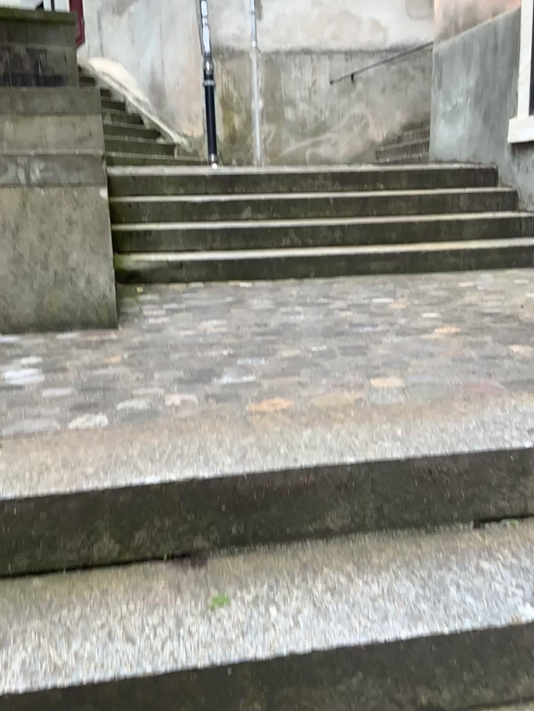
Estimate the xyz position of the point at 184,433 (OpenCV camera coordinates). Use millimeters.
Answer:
(-189, 179, 1682)

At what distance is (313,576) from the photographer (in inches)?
54.6

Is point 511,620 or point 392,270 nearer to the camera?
point 511,620

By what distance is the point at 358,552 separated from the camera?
4.76 feet

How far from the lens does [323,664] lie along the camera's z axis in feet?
3.84

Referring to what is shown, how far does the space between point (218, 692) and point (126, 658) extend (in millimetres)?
154

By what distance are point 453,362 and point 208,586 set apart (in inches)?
47.3

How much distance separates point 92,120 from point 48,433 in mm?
2370

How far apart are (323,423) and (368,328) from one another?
1166 mm

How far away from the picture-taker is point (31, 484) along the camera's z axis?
56.8 inches

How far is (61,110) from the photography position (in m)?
3.64

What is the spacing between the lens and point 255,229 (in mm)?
4546

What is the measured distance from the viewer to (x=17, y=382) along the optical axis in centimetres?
214

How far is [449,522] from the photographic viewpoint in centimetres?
152

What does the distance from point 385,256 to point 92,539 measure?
3312mm

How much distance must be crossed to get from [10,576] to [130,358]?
42.4 inches

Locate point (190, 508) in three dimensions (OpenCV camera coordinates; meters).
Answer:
(-0.15, 0.29, 1.41)

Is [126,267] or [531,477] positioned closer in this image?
[531,477]

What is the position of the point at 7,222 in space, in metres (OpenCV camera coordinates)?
(-0.94, -0.48, 2.66)

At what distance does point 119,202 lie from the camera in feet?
15.4

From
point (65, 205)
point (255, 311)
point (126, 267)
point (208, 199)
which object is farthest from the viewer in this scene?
point (208, 199)

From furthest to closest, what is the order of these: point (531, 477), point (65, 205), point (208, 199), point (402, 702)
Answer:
point (208, 199) → point (65, 205) → point (531, 477) → point (402, 702)

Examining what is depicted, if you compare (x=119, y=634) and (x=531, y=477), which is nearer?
(x=119, y=634)
